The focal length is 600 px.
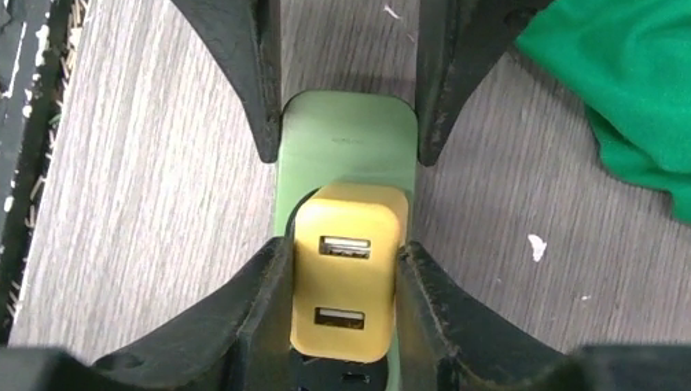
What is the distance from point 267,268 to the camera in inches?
4.77

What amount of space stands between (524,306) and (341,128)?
0.102m

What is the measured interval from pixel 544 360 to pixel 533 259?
16.1 cm

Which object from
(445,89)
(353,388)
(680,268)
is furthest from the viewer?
(680,268)

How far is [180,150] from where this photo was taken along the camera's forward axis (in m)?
0.229

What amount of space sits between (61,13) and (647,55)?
215mm

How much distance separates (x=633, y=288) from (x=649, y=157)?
0.182 feet

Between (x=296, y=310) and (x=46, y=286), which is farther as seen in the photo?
(x=46, y=286)

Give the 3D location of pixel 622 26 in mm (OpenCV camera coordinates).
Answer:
(94, -57, 198)

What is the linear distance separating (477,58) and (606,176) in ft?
0.345

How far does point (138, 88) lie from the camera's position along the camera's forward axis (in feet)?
0.750

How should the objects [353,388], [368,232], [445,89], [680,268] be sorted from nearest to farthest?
[368,232], [445,89], [353,388], [680,268]

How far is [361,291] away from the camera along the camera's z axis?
143mm

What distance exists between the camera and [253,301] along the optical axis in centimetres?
10.1

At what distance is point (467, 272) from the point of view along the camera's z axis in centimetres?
22.8

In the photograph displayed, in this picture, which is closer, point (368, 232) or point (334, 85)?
point (368, 232)

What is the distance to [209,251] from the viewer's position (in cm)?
23.0

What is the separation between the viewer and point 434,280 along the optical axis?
0.112 metres

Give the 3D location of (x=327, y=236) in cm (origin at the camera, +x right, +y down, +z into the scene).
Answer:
(-0.4, 1.0, 14.2)

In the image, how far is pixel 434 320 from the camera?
0.301 ft

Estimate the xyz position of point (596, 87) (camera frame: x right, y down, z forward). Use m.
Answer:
(0.084, -0.036, 0.196)

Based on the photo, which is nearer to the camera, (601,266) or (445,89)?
(445,89)

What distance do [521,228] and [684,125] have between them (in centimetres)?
6.8
